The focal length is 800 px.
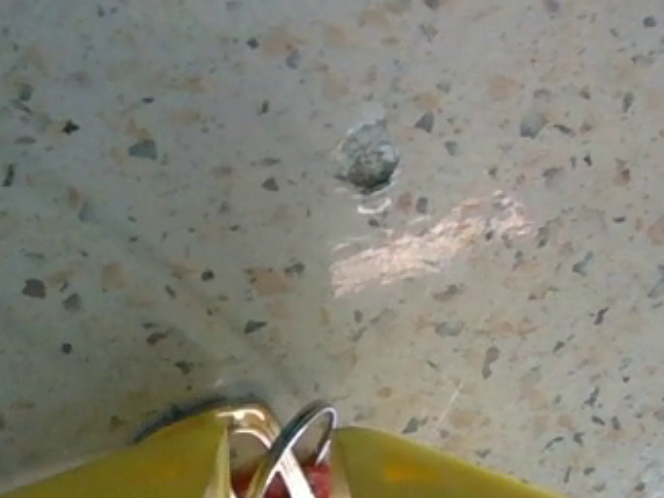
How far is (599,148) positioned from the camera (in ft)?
0.337

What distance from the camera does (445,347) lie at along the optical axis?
0.109 meters

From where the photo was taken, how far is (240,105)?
0.085m

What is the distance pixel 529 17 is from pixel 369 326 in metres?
0.042

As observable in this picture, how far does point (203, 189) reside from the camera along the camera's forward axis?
0.087 metres

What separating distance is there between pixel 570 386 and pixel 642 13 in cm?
5.4

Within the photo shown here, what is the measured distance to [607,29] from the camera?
0.095 m

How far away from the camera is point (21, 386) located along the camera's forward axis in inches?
3.59

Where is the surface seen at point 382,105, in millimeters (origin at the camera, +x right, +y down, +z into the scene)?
(6, -16, 90)

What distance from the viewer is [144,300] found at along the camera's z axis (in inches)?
3.60

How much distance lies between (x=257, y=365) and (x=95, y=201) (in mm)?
30

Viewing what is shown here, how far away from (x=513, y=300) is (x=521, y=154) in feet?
0.068

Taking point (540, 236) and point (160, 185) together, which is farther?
point (540, 236)

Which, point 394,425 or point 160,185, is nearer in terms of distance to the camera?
point 160,185

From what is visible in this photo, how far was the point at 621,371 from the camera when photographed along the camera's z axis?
12.2cm

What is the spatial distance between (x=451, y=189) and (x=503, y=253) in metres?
0.013

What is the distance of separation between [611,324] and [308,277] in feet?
0.155

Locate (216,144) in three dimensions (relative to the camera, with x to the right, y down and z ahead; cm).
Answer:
(-1.3, -1.1, 8.6)

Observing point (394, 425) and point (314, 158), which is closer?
point (314, 158)

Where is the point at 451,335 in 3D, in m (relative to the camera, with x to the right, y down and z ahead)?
(0.016, 0.011, 0.108)

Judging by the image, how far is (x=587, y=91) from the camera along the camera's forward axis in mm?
98
